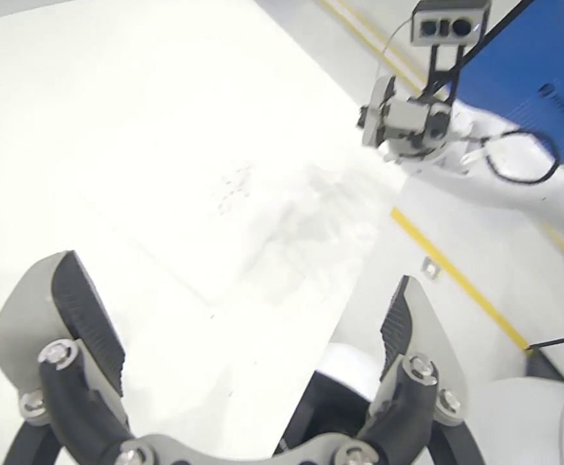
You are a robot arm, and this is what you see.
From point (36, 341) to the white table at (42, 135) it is thirty-three centimetres.
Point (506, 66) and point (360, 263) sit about two hundred eighty-three centimetres from each other.
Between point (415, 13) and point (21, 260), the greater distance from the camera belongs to point (415, 13).
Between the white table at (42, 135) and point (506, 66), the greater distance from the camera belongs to point (506, 66).
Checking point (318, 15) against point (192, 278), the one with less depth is point (192, 278).
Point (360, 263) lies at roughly fifty-one centimetres from the camera.
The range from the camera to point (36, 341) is seven centimetres.
